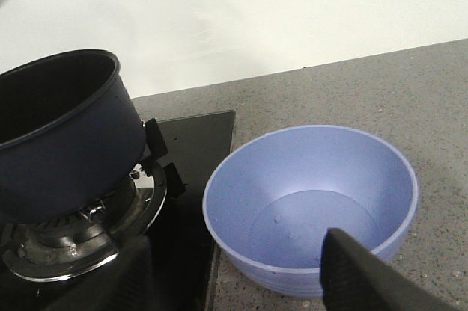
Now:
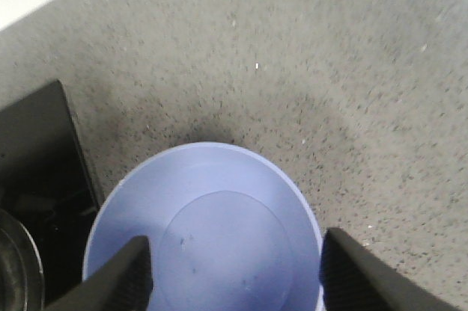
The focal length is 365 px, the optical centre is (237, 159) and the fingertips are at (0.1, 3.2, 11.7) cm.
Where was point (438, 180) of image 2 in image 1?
out of view
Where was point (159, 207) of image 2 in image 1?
[277, 180]
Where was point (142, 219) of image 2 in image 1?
[259, 181]
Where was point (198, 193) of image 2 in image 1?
[310, 185]
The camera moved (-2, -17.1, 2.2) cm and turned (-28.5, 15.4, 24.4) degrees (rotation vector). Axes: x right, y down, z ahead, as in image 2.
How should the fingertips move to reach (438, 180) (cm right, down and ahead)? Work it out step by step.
Same point in image 1: out of view, so can't triangulate
Depth ≈ 26.2 cm
Right of the camera ≈ 14.2 cm
Down from the camera ≈ 1.5 cm
From the fingertips = (right, down, depth) - fingertips = (14.2, 1.5, 26.2) - (0.1, 3.2, 11.7) = (14.1, -1.7, 14.5) cm
Would closing now pinch that exact spot? no
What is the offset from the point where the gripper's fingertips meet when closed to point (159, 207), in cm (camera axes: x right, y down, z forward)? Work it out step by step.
Same point in image 1: (277, 180)
Lens distortion: small
Without the rotation = (277, 180) rotated by (28.5, -15.4, -24.4) degrees = (142, -7)
Disparity in y = -7 - 207 = -214 px
Pixels from centre = -7 - 159 = -166 px
Depth = (focal length · move down - pixels from centre · move ahead) / disparity = (365 · (-17.1) - (-166) · 2.2) / (-214) = (-6241.5 - (-365.2)) / (-214) = -5876.3 / (-214) = 27.5 cm
Right of the camera = (x - centre x) · depth / focal length = (159 - 237) · 27.5 / 365 = -5.9 cm
Down from the camera = (y - centre y) · depth / focal length = (207 - 159) · 27.5 / 365 = 3.6 cm
From the fingertips = (right, down, depth) - fingertips = (-5.9, 3.6, 27.5) - (0.1, 3.2, 11.7) = (-6.0, 0.4, 15.8) cm
Would closing now pinch that exact spot? no
